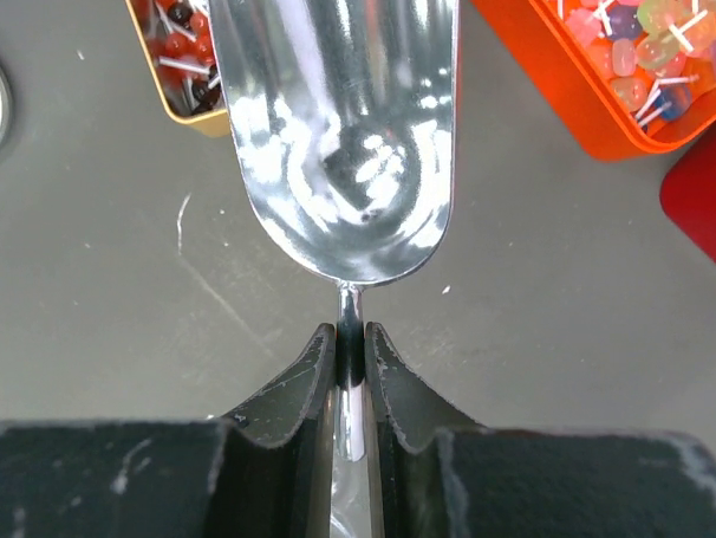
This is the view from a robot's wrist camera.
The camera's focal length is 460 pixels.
* **the point at [546, 367] depth from viewpoint:** 316 mm
* **the point at [223, 394] depth (from camera):** 320 mm
* **the point at [690, 400] distance to camera:** 318 mm
* **farther item, the point at [17, 17] vs the point at [379, 270]:** the point at [17, 17]
* **the point at [25, 231] depth estimate:** 306 mm
* **the point at [66, 271] depth:** 309 mm
* **the point at [690, 400] to the point at [223, 394] dist:** 327 mm
* **3D distance between the point at [17, 17] and the point at [379, 270]:** 315 mm
